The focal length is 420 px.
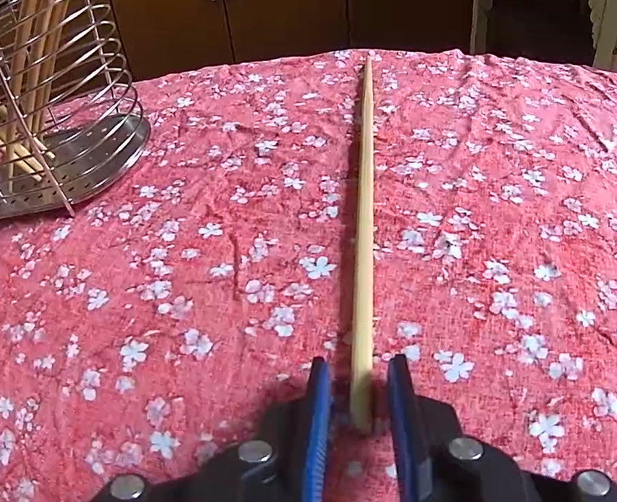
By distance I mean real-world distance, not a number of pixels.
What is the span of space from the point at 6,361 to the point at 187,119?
0.584ft

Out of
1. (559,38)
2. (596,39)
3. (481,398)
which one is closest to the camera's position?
(481,398)

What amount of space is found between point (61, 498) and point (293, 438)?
95 mm

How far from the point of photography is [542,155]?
0.199 meters

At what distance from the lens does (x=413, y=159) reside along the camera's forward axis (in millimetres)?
202

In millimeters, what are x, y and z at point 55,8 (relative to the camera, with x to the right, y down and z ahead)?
(-124, -115, 148)

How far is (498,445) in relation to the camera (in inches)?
4.13

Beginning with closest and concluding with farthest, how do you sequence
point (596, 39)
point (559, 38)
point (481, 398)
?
1. point (481, 398)
2. point (596, 39)
3. point (559, 38)

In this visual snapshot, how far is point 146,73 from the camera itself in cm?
128.4

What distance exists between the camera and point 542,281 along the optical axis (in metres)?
0.143

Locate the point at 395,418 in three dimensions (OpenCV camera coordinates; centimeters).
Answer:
(2.0, 3.9, 9.1)

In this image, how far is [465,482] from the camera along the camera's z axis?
0.213 feet

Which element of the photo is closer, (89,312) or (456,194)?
(89,312)

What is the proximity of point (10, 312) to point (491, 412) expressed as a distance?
206 millimetres

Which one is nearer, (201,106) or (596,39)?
(201,106)

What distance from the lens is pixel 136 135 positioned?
0.728 feet

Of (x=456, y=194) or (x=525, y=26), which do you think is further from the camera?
(x=525, y=26)

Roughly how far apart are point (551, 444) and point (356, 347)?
0.230 ft

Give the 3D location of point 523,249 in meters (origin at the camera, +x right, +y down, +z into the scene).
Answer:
(0.087, -0.001, 0.156)

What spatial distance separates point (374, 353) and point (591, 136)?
20.2 cm

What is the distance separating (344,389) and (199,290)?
0.069 m

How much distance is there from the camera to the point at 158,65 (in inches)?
49.83

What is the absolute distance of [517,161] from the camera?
0.196 meters
